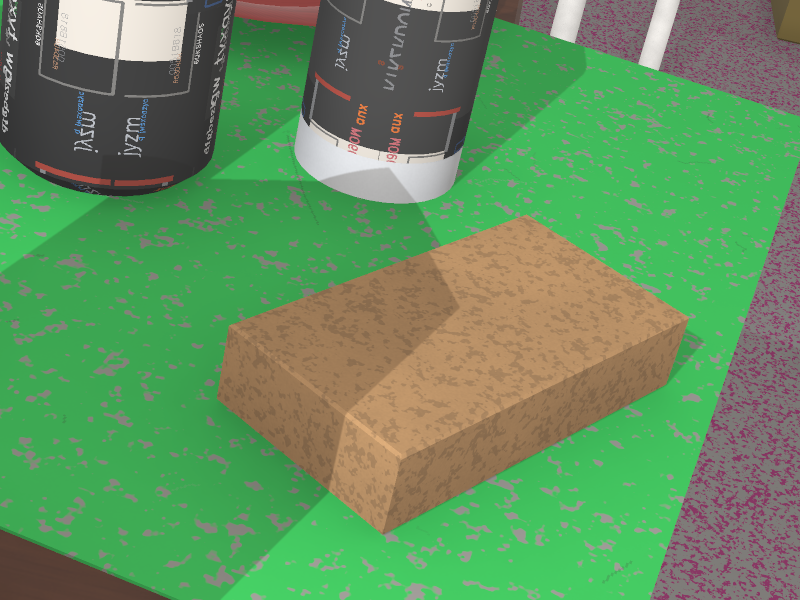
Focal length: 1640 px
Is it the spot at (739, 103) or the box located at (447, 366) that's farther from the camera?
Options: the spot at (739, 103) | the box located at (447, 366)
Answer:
the spot at (739, 103)
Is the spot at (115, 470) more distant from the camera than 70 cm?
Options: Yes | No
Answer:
No
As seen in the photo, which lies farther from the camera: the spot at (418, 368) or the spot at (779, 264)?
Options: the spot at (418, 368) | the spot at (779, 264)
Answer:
the spot at (779, 264)
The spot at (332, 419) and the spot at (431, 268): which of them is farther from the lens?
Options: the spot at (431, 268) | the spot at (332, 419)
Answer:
the spot at (431, 268)
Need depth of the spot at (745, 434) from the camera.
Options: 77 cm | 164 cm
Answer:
164 cm
